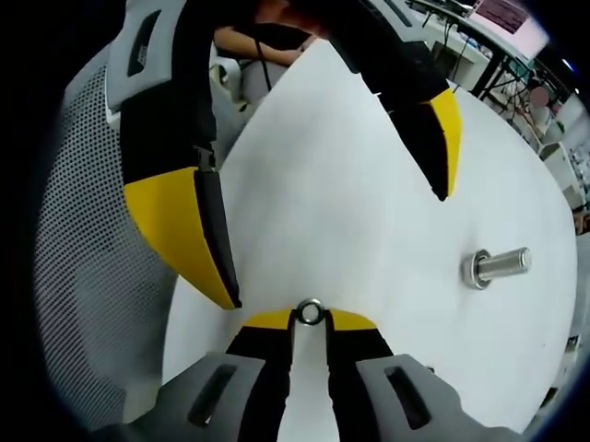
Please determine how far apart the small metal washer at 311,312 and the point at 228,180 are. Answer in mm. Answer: 121 millimeters
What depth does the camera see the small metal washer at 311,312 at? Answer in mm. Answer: 121 millimeters
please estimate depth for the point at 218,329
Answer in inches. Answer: 4.7 inches
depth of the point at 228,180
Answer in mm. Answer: 153 millimeters
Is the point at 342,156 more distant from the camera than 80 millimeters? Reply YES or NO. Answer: YES
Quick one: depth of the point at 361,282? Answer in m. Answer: 0.128 meters
